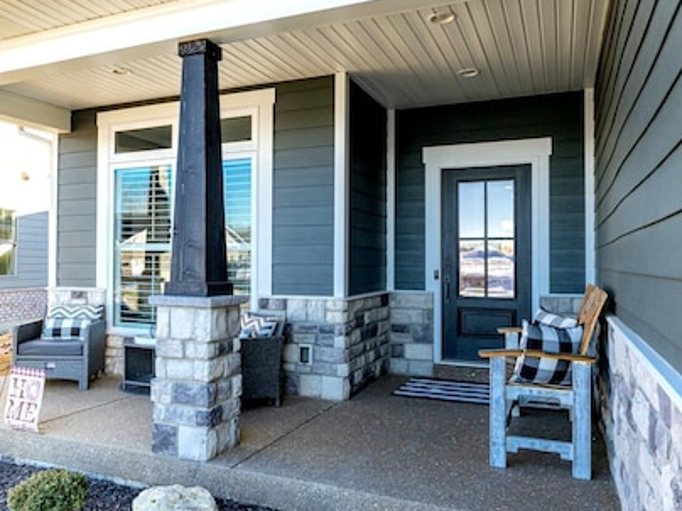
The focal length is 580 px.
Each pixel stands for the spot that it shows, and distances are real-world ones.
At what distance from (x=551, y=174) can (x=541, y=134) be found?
0.39 m

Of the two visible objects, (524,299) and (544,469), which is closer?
(544,469)

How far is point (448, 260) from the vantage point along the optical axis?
229 inches

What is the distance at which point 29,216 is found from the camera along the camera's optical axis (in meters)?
9.46

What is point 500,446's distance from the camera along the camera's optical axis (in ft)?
10.6

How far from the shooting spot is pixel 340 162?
15.7 ft

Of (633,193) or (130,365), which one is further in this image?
(130,365)

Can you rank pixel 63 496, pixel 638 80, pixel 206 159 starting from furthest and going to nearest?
1. pixel 206 159
2. pixel 63 496
3. pixel 638 80

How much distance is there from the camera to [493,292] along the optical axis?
5698 millimetres

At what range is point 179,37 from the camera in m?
3.35

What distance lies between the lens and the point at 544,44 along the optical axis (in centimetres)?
426

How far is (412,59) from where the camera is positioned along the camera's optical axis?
4.55m

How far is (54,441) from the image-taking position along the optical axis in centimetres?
353

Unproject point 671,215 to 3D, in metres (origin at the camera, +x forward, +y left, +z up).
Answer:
(1.67, -0.88, 0.11)

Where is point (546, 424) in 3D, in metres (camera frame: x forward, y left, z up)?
(4.14, -1.38, -1.15)

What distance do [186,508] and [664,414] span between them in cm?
196

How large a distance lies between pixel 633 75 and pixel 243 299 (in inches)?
92.5

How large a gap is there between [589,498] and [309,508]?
131cm

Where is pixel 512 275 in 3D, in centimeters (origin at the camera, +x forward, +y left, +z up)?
(565, -158, -19)

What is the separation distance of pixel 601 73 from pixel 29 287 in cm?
899

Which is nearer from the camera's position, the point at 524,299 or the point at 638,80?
the point at 638,80

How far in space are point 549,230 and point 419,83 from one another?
5.81ft

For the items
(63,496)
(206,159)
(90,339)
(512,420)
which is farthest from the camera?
(90,339)
